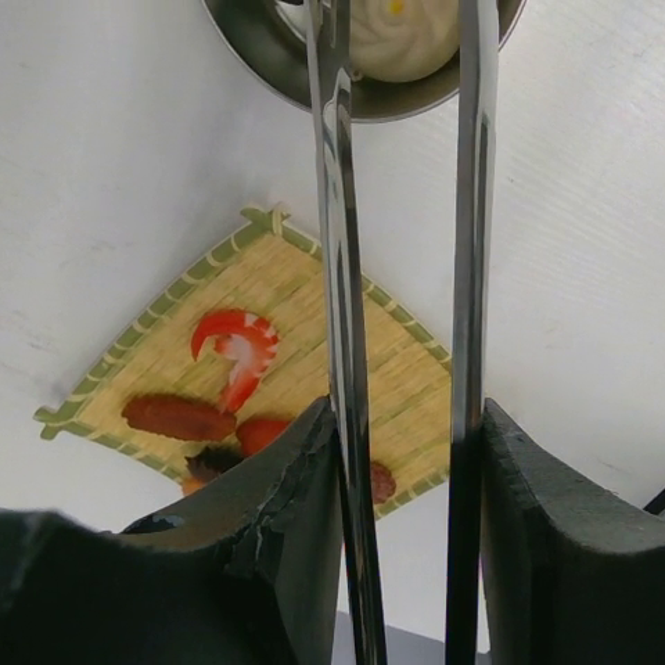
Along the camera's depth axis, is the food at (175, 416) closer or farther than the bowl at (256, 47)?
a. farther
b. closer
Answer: a
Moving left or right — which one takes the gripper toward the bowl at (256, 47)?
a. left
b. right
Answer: a
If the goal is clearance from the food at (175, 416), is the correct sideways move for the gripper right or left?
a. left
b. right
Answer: b
